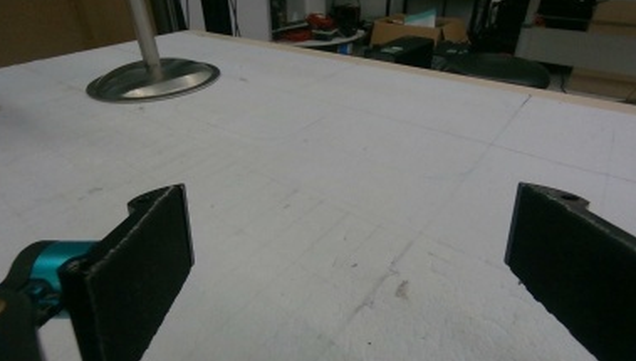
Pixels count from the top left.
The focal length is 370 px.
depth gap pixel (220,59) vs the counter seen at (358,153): 0.230 metres.
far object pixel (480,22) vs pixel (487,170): Pixel (480,22).
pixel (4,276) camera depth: 0.172 metres.
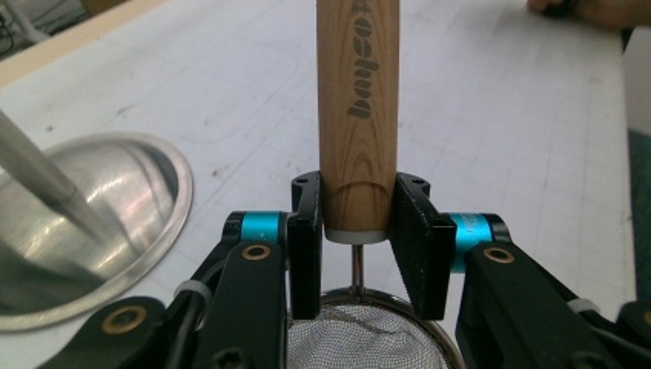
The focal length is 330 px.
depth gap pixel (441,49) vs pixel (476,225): 0.263 metres.
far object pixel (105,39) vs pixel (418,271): Pixel (105,39).
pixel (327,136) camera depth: 0.100 metres.
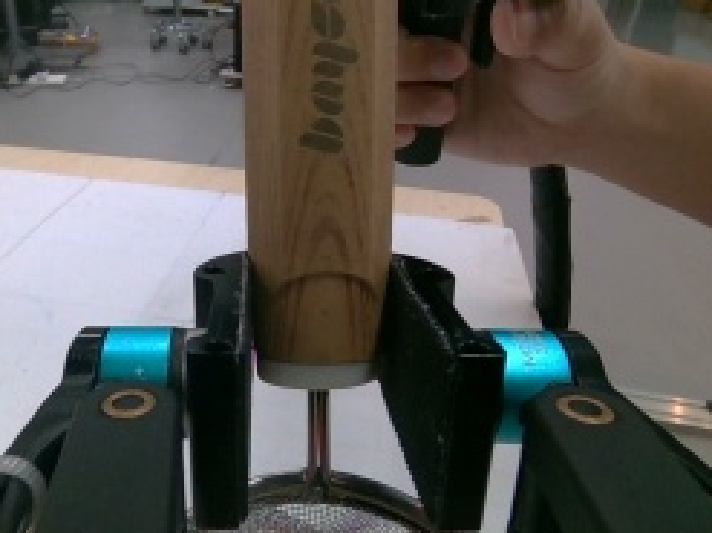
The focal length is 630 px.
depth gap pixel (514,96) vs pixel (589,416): 0.207 metres.
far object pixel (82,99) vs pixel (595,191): Pixel (82,99).
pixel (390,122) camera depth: 0.099 metres.
